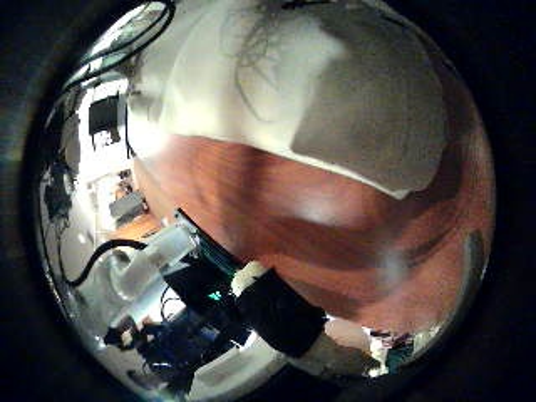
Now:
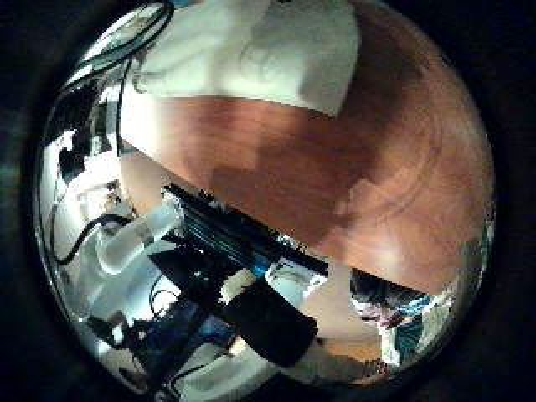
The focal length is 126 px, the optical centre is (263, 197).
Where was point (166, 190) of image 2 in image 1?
[181, 214]
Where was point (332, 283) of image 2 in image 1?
hidden
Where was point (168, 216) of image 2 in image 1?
[183, 243]
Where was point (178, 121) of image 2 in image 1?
[189, 167]
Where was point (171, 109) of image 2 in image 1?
[179, 145]
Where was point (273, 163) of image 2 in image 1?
[317, 266]
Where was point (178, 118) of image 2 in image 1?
[189, 162]
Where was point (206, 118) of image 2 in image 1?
[231, 184]
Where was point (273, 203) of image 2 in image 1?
[305, 288]
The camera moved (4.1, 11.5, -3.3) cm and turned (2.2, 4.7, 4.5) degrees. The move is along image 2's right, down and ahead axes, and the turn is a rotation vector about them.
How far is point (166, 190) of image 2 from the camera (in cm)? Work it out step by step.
Same point in image 1: (181, 214)
Lens distortion: too large to triangulate
Estimated depth ~ 37.6 cm
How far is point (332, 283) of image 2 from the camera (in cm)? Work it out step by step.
Same point in image 1: hidden, so can't triangulate
Estimated depth ~ 116.2 cm
